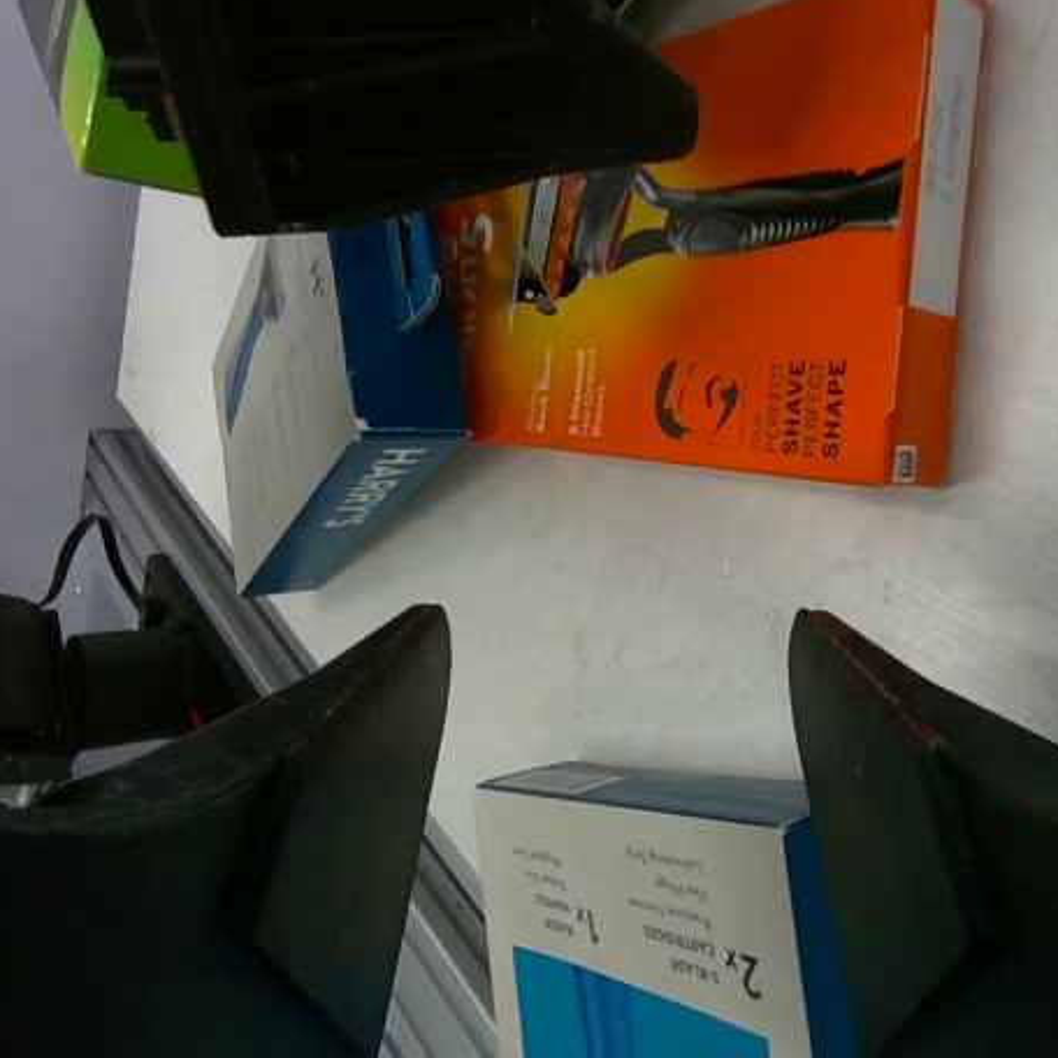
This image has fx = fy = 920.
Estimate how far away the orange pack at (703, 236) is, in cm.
20.5
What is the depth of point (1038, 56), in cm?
17.4
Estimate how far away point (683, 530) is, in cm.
24.3
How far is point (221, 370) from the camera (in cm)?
39.4
